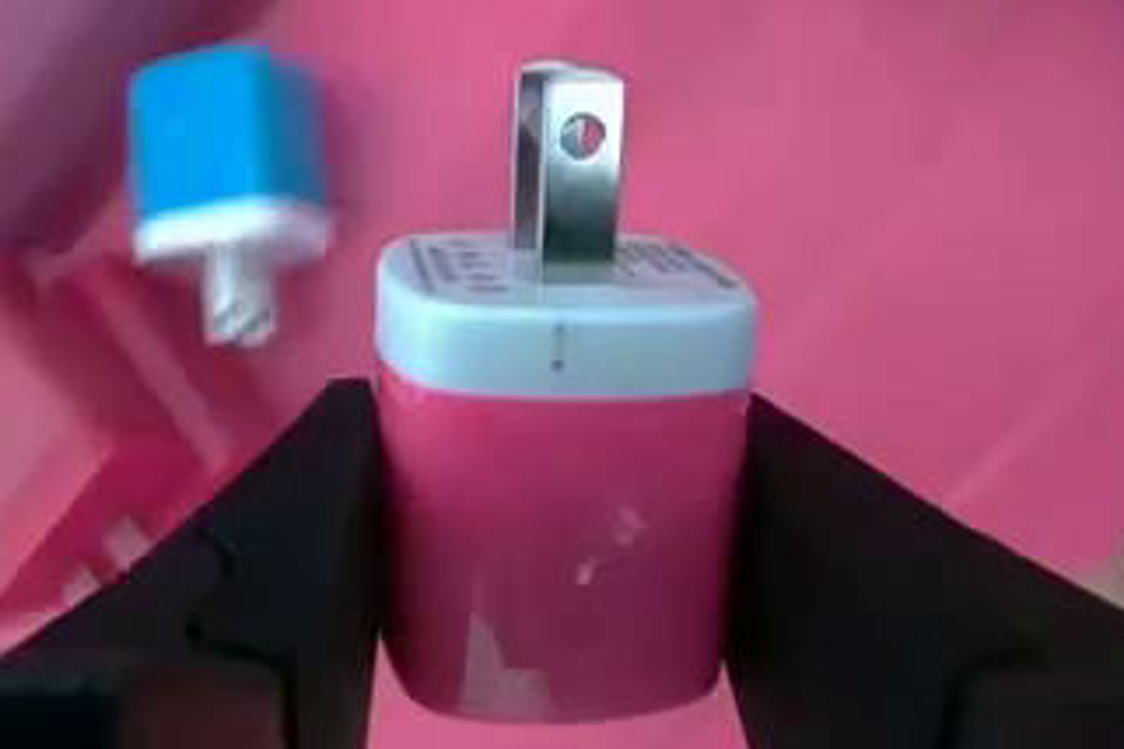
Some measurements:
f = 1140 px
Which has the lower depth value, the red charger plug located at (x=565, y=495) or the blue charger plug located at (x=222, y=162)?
The red charger plug.
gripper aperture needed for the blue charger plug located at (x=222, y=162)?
3.9 centimetres.
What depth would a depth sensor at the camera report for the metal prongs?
8.9 centimetres.
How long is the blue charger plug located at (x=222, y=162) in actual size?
6.0 centimetres.
